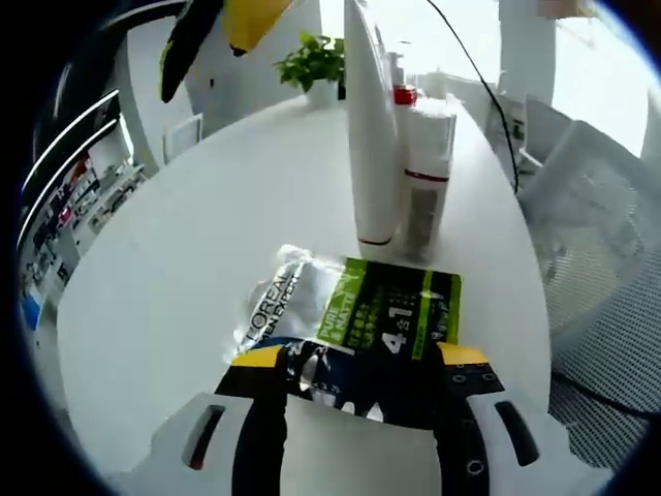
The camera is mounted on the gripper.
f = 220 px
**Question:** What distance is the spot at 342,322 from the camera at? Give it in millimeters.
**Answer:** 148 millimeters

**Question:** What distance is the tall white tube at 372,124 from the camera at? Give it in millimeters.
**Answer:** 91 millimeters

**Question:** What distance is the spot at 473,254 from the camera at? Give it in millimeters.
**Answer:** 180 millimeters

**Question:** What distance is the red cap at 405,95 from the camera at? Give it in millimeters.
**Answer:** 115 millimeters

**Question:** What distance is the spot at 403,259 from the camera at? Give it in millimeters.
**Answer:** 173 millimeters

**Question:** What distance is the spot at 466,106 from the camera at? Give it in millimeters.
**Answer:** 1421 millimeters

